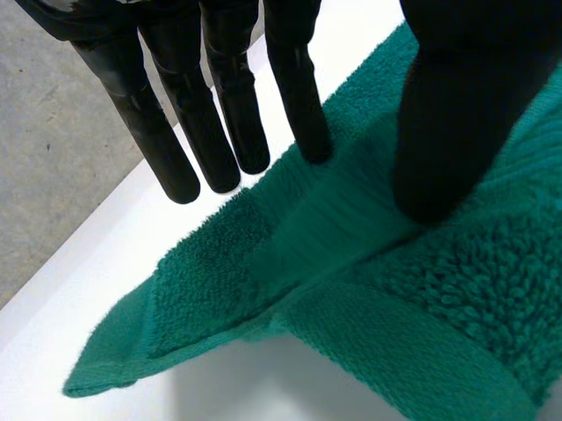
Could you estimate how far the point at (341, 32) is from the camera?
33.2 cm
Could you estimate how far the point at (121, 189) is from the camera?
48.8 cm
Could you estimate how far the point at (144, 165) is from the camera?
49.8 cm
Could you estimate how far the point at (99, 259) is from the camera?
33.2 cm
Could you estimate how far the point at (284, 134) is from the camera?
26.0 cm
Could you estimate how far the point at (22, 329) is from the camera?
33.7 cm
